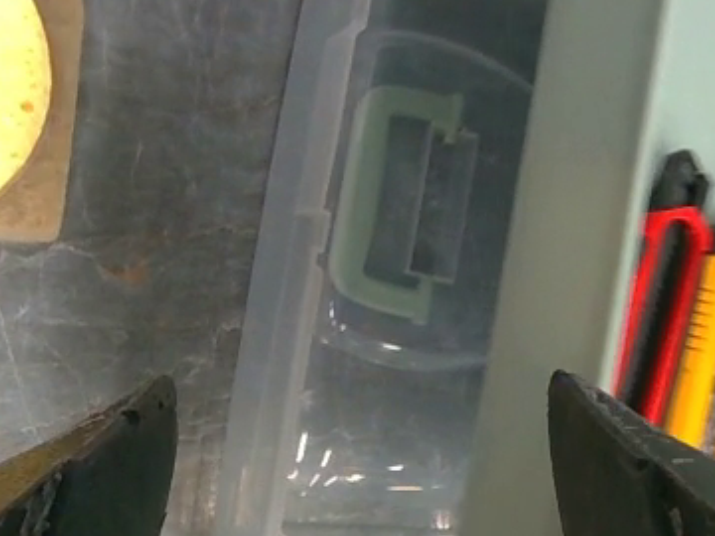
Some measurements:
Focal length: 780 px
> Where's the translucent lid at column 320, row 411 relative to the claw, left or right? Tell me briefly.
Going by the photo, left.
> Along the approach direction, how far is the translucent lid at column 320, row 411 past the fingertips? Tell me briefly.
128 millimetres forward.
